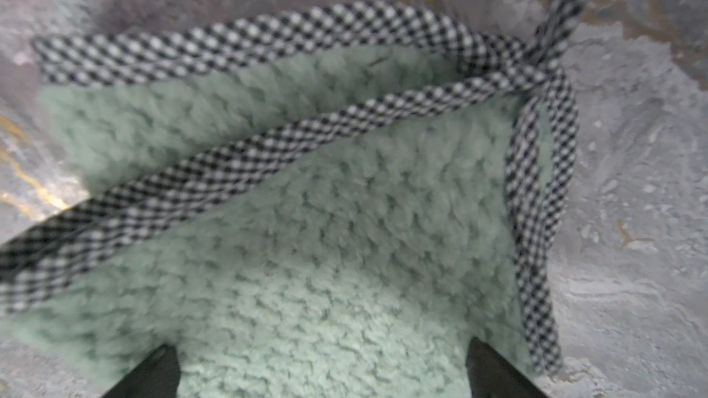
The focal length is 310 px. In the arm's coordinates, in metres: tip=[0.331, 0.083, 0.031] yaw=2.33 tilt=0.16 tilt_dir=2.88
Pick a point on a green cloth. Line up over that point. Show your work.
Green cloth: pixel (322, 294)
Spot straight below the gripper: (326, 350)
Gap right in the image ≈ -0.001 m
Gap up in the image ≈ 0.022 m
Image right, in the arm's axes = (cos(yaw), sin(yaw)) = (cos(2.33), sin(2.33)) = (-0.688, 0.725)
Image up, in the arm's axes = (-sin(yaw), cos(yaw)) = (-0.725, -0.688)
Move = gap right × image right + gap up × image up = -0.001 × (-0.688, 0.725) + 0.022 × (-0.725, -0.688) = (-0.015, -0.016) m
Goal = tip + move = (0.331, 0.083) + (-0.015, -0.016) = (0.316, 0.067) m
Distance to move = √((-0.015)² + (-0.016)²) = 0.022 m
Already lined up (within 0.02 m)? 0.022 ≥ 0.02, so no
